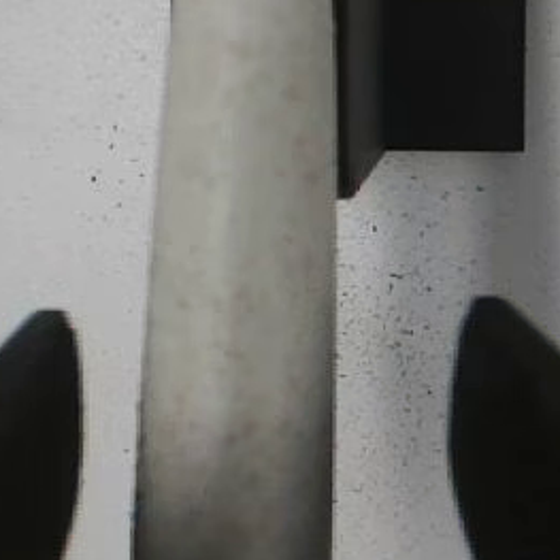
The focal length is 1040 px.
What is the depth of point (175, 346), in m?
0.098
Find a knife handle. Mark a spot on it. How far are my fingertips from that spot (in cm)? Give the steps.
Where the fingertips would meet: pixel (268, 390), depth ≈ 12.1 cm
Knife handle: pixel (235, 128), depth ≈ 9.7 cm
Ahead = object depth − fingertip depth = 9.7 − 12.1 = -2.4 cm
Right of the fingertips ≈ -0.3 cm
Down from the fingertips ≈ -2.9 cm
Straight-line distance = √(ahead² + right² + down²) = √((-2.4)² + (-0.3)² + (-2.9)²) = 3.8 cm
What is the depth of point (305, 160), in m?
0.100
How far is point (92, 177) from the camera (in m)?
0.246
